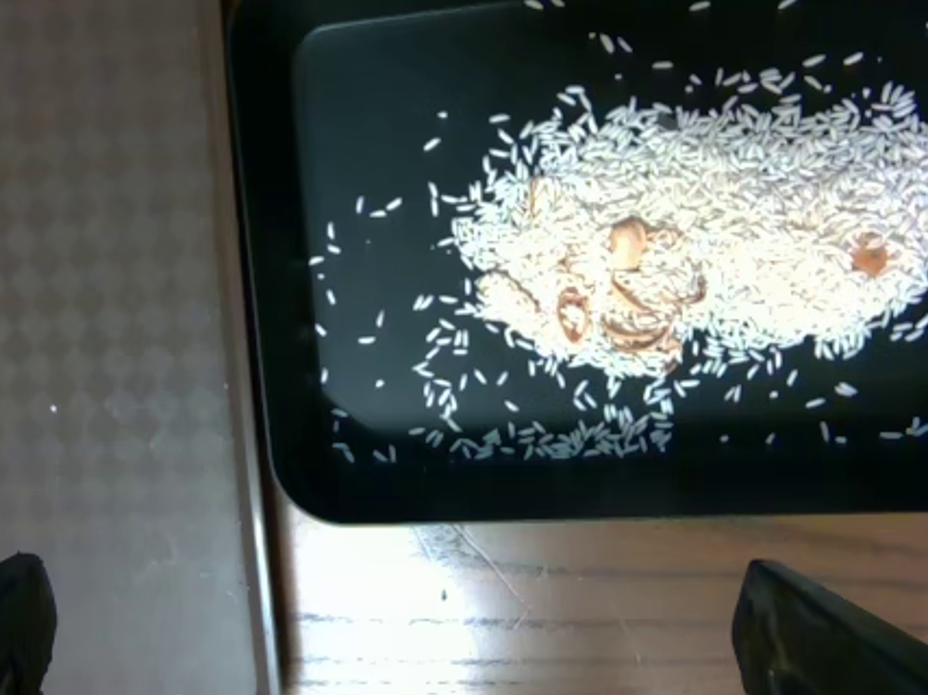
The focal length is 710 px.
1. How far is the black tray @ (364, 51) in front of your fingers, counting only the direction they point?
Roughly 8.2 in.
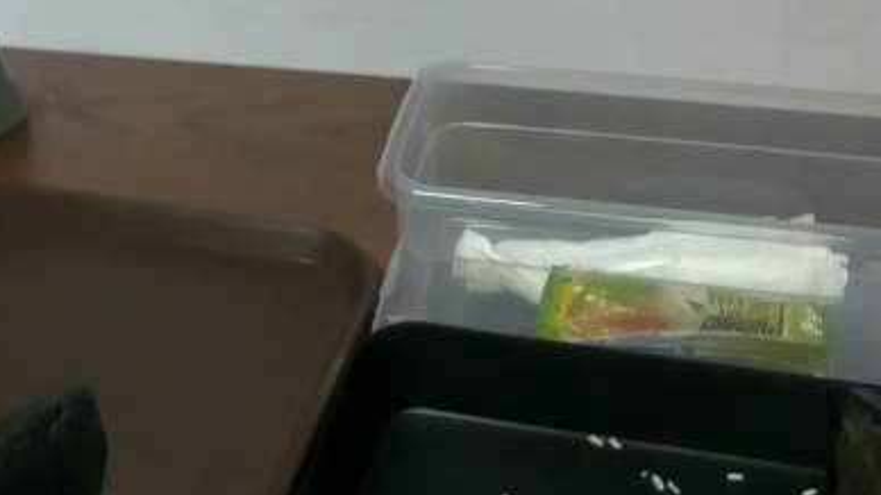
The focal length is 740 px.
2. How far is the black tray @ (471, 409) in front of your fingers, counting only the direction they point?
Roughly 6.8 in.
